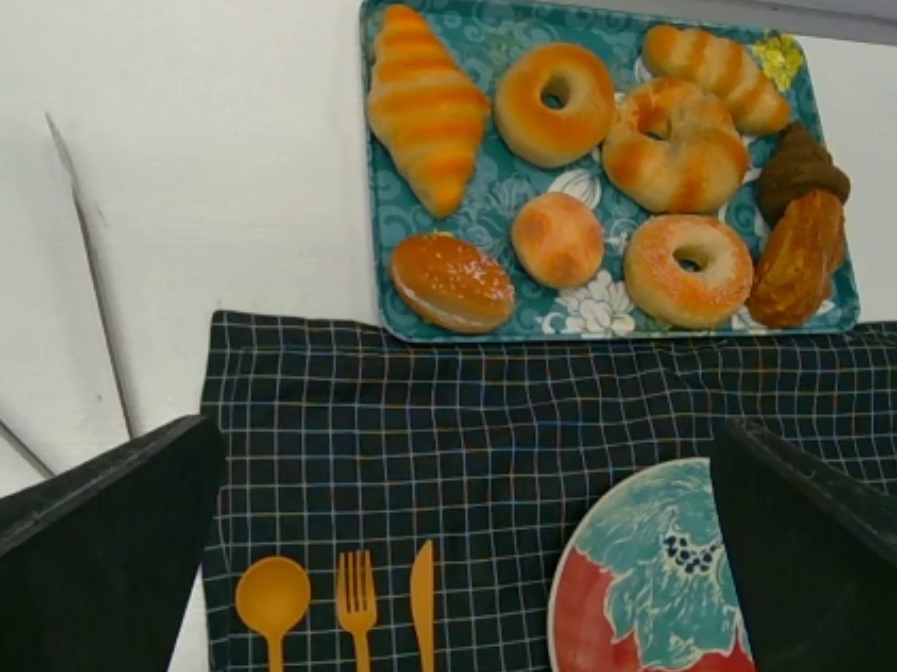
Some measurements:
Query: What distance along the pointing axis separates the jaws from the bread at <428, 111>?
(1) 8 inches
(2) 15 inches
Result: 2
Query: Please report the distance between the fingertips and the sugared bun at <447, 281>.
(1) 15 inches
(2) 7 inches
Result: 1
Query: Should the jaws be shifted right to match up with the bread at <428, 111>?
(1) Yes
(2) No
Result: 2
